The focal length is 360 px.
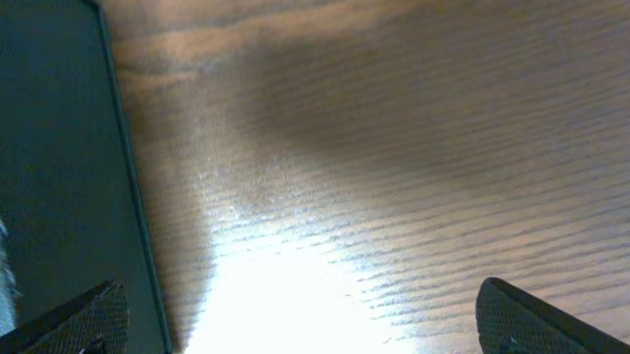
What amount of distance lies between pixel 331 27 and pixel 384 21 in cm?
2.5

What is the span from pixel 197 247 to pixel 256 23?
113 mm

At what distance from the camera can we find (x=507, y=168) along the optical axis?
0.562ft

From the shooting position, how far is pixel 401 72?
0.172 meters

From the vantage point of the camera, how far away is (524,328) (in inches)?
2.94

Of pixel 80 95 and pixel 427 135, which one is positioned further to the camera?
pixel 427 135

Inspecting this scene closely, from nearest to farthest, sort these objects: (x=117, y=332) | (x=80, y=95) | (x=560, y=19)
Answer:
(x=117, y=332), (x=80, y=95), (x=560, y=19)

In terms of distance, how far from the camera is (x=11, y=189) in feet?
0.333

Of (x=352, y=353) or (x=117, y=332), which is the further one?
(x=352, y=353)

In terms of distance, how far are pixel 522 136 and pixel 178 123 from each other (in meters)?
0.163

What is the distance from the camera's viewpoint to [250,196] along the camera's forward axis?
175 mm

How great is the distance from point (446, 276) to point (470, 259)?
0.044 feet

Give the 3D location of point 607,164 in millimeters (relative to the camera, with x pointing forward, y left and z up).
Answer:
(170, -133, 6)

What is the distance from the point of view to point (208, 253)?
17.6cm

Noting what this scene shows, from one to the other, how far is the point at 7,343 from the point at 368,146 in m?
0.144

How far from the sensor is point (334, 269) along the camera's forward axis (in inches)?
6.88

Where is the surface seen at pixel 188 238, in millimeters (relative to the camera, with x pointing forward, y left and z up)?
(176, 63, -31)

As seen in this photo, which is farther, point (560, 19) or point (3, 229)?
point (560, 19)

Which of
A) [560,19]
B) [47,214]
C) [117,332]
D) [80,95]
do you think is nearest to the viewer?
[117,332]

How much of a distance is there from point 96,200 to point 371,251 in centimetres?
12.2

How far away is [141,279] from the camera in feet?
0.543

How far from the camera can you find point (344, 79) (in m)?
0.172

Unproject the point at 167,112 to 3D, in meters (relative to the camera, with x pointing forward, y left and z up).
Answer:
(0.175, 0.073, 0.032)
